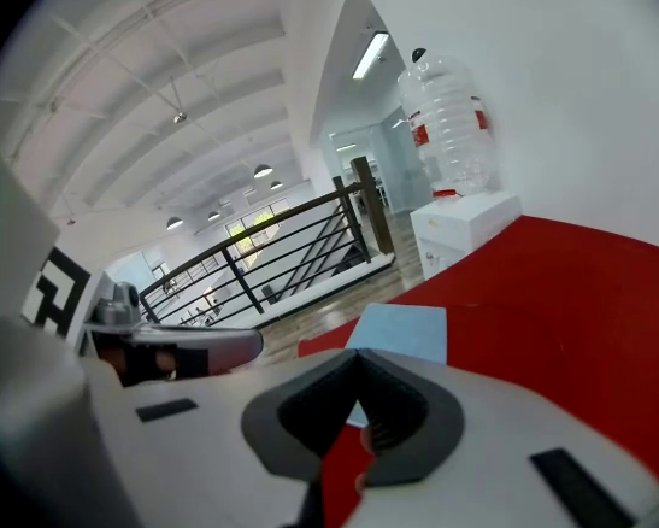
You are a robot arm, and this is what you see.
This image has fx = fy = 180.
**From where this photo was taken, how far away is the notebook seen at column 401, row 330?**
Approximately 27.0 cm.

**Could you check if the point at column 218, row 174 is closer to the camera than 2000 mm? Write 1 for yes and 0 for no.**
0

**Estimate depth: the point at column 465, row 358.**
Approximately 18.8 cm.

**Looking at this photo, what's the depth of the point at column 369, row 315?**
Approximately 32.7 cm.

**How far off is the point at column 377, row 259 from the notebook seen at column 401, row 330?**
Approximately 195.5 cm.

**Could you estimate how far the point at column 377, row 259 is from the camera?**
Approximately 216.1 cm.

